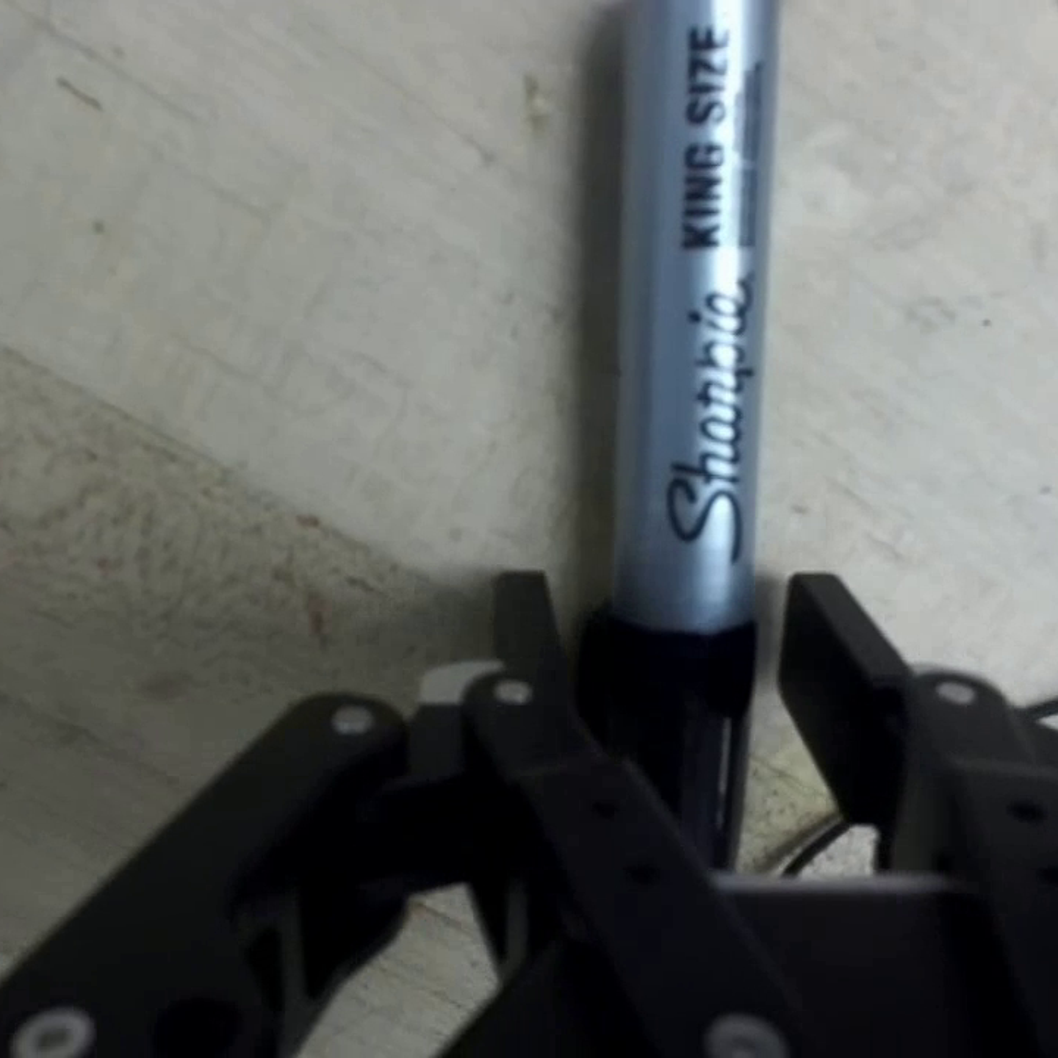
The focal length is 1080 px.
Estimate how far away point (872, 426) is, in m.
0.17
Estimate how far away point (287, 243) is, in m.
0.16
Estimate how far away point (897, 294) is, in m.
0.17
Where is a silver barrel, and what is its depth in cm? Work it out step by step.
Pixel: (698, 56)
Endpoints: (621, 313), (765, 317)
Span in pixels = sqrt((765 - 621)^2 + (317 - 313)^2) = 144 px
True span: about 1.9 cm
Depth = focal length * true span / span in pixels = 1080 * 1.9 / 144 = 14.2 cm
